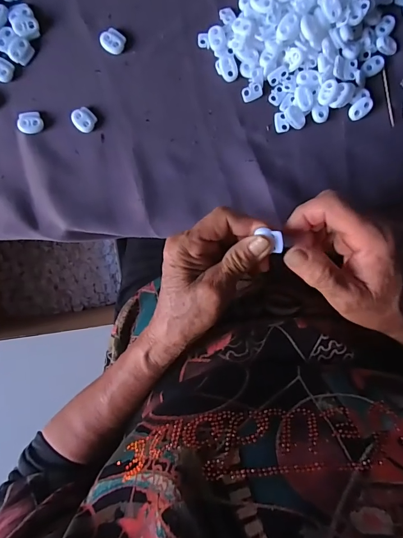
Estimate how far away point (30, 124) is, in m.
0.323
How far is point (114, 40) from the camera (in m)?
0.323
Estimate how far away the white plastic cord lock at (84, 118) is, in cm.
32.7
